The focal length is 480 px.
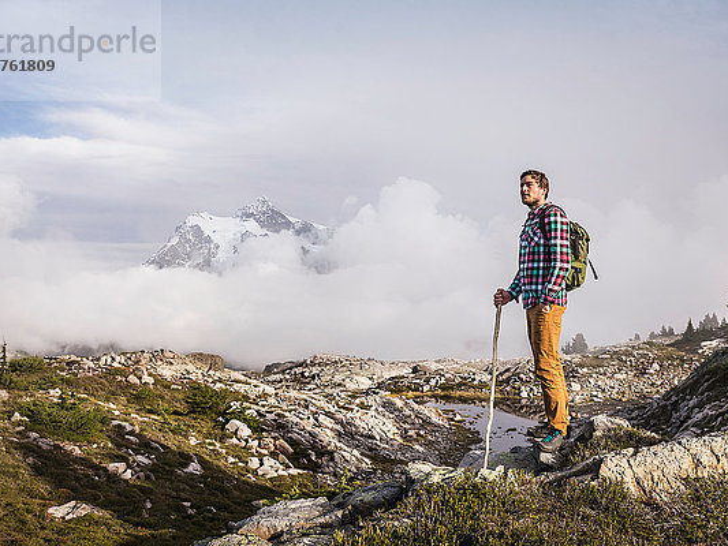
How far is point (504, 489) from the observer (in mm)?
7700

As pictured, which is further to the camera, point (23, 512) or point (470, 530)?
point (23, 512)

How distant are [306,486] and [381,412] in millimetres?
20462

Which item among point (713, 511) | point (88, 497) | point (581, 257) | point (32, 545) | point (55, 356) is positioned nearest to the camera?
point (713, 511)

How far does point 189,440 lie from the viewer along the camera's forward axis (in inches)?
943

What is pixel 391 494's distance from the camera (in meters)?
9.30

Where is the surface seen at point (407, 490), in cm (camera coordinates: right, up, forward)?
(85, -423, 922)

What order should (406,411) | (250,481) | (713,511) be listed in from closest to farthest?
(713,511) < (250,481) < (406,411)

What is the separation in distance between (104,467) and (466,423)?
36021 millimetres

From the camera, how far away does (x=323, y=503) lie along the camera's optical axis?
1013 cm

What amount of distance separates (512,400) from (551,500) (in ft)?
173

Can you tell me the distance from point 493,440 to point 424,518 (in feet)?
94.8

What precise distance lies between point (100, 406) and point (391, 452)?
1858 centimetres

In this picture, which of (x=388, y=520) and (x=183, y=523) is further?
(x=183, y=523)

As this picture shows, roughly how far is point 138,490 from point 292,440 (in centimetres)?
1145

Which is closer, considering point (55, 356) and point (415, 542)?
point (415, 542)

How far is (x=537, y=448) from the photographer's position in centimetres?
955

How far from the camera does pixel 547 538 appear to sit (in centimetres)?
631

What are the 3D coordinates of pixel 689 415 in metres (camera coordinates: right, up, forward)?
(13.27, -5.84, 19.41)

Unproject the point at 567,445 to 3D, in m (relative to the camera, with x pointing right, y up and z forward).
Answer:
(4.05, -3.45, 9.47)

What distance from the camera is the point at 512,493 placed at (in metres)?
7.63

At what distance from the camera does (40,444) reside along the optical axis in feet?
59.5

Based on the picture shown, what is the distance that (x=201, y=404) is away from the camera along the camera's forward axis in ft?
94.2
